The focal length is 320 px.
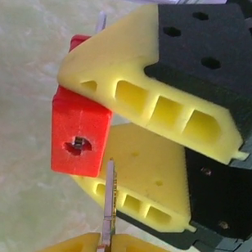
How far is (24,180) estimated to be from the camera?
383 millimetres

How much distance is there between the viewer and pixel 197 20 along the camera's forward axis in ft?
0.355

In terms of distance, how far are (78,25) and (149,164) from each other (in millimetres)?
479

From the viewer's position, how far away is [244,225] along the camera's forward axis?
0.414 feet

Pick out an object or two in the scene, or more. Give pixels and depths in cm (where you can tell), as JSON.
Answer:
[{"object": "red padlock", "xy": [80, 133], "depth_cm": 11.4}, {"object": "key", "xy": [108, 209]}]

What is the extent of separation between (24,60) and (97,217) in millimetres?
249

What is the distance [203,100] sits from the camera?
0.297ft

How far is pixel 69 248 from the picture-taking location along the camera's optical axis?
0.262 ft

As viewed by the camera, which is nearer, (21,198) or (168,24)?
(168,24)

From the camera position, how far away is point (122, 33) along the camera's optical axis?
0.346 feet

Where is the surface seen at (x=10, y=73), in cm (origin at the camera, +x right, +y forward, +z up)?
(-16.3, 44.6, 7.5)

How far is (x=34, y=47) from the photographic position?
49.1 centimetres

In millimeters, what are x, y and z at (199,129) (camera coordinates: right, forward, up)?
(22, 101, -1)

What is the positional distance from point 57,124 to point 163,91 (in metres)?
0.040

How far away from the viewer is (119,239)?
8.6 centimetres

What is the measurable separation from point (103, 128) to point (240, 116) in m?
0.045

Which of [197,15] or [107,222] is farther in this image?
[197,15]

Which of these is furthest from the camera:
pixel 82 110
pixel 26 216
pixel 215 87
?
pixel 26 216
